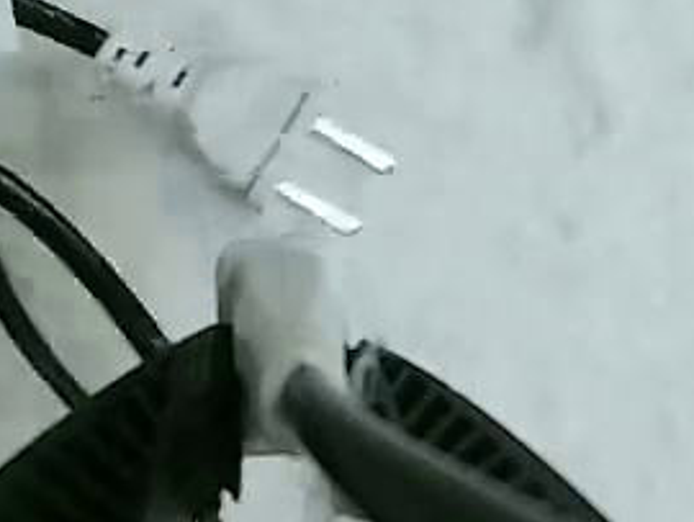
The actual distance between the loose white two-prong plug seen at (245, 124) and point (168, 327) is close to 38 mm.
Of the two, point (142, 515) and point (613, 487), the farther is point (613, 487).
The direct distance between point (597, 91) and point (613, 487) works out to 69 mm.
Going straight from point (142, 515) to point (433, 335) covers 107 mm.
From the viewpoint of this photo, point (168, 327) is 205 mm away.
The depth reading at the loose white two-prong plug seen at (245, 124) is 204 mm.
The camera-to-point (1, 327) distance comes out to 205 mm.
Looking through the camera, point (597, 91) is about 204 mm away.
